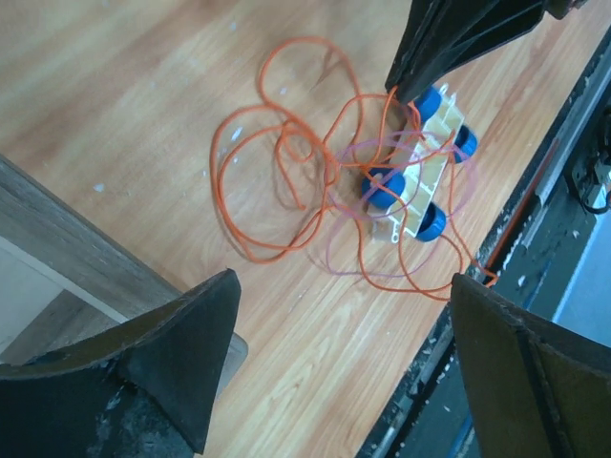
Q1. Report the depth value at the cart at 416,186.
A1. around 264mm

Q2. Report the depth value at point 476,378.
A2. around 115mm

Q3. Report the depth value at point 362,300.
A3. around 278mm

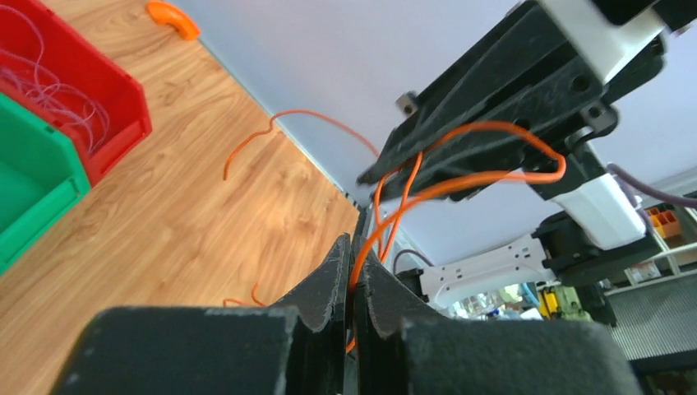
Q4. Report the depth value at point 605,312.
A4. around 3848mm

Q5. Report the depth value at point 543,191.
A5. around 319mm

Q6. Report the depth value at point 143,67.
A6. around 534mm

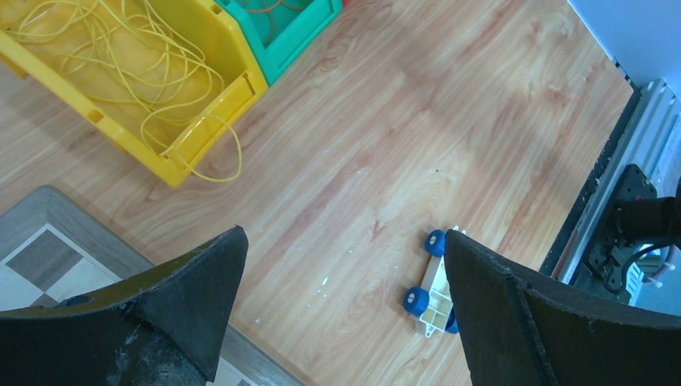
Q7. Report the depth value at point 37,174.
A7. around 261mm

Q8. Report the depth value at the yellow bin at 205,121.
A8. around 273mm

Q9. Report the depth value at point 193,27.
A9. around 277mm

